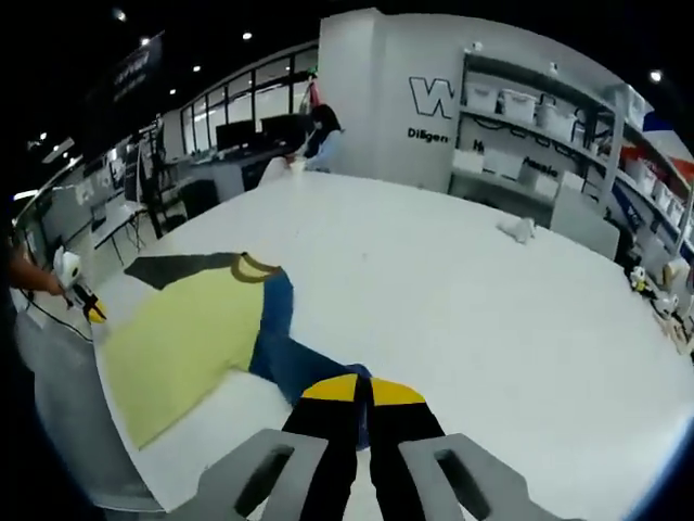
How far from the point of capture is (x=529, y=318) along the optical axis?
0.353 metres

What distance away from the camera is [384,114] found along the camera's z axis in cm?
216.6

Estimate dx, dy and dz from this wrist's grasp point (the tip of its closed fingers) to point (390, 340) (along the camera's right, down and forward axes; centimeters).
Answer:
(3.5, 4.7, 20.3)

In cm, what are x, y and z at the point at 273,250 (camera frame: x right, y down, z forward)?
(-20.4, -5.0, 51.6)

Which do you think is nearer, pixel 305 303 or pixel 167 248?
pixel 305 303

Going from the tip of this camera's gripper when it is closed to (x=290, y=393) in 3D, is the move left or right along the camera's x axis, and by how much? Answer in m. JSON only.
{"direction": "left", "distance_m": 0.093}

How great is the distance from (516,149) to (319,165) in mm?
2032

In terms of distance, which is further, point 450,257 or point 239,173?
point 239,173

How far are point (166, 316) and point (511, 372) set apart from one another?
2.038ft

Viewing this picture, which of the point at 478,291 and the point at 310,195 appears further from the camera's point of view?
the point at 310,195

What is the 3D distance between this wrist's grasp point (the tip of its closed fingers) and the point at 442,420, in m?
0.186

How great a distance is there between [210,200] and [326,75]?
2.028 m

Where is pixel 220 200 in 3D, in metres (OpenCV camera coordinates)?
(-1.643, -0.840, 2.252)

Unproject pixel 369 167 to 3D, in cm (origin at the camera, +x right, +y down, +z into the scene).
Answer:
(10.6, -120.6, 247.8)

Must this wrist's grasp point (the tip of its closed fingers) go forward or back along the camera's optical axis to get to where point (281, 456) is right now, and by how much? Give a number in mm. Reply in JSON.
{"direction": "back", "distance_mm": 79}

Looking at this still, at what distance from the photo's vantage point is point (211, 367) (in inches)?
10.51

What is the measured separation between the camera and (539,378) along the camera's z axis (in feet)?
0.824

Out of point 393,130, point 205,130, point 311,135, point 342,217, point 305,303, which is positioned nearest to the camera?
point 305,303

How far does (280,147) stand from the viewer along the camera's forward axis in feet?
7.339

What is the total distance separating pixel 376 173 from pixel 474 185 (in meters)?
1.160

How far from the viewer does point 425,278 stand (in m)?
0.447

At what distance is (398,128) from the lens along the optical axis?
2.210m

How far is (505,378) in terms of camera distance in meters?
0.263

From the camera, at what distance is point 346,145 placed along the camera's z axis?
2.395m

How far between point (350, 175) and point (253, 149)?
125.2 cm

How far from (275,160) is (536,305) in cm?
220.8

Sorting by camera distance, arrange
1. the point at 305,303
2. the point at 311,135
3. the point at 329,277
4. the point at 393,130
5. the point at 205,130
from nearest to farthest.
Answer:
the point at 305,303 → the point at 329,277 → the point at 311,135 → the point at 393,130 → the point at 205,130
